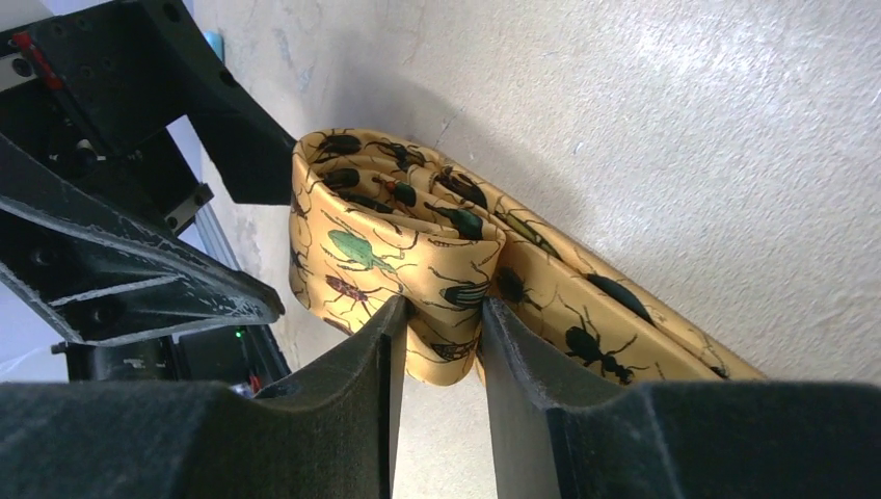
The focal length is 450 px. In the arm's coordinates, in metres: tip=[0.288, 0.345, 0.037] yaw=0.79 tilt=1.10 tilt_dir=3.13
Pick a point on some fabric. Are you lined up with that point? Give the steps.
Fabric: pixel (408, 229)
Going straight down, the gripper lands at: (444, 303)
Gap right in the image: about 0.004 m
Gap up in the image: about 0.026 m
Image right, in the arm's axes = (cos(yaw), sin(yaw)) = (cos(0.79), sin(0.79)) = (0.704, 0.710)
Image up, in the arm's axes = (-sin(yaw), cos(yaw)) = (-0.710, 0.704)
Move = gap right * image right + gap up * image up = 0.004 * (0.704, 0.710) + 0.026 * (-0.710, 0.704) = (-0.016, 0.021) m
New position = tip + move = (0.288, 0.345) + (-0.016, 0.021) = (0.272, 0.366) m
Length of the move = sqrt((-0.016)^2 + 0.021^2) = 0.026 m
Lined up (within 0.02 m)? 0.026 >= 0.02, so no
